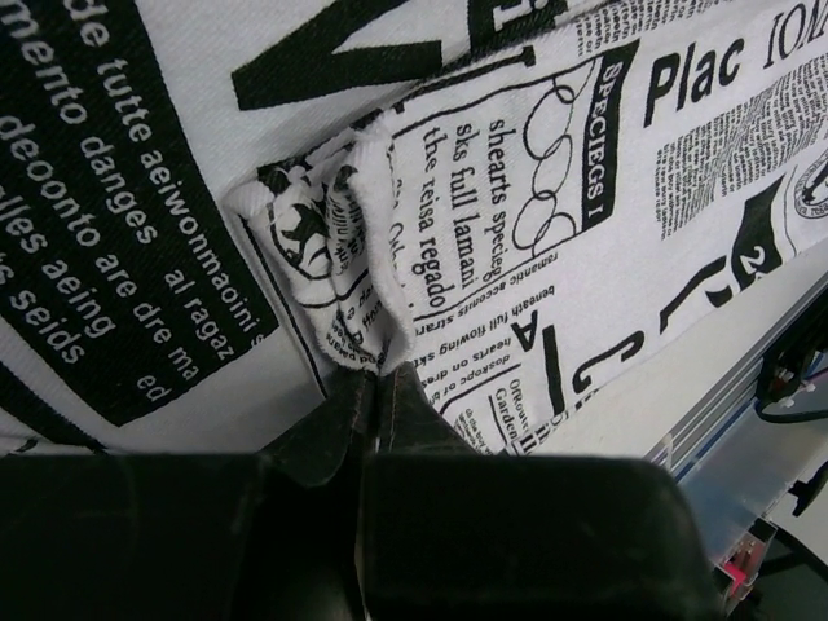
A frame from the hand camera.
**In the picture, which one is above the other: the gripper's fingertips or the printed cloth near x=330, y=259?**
the printed cloth near x=330, y=259

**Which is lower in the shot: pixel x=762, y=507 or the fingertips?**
pixel x=762, y=507

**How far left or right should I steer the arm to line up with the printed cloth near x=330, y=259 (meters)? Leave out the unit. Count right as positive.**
-0.011

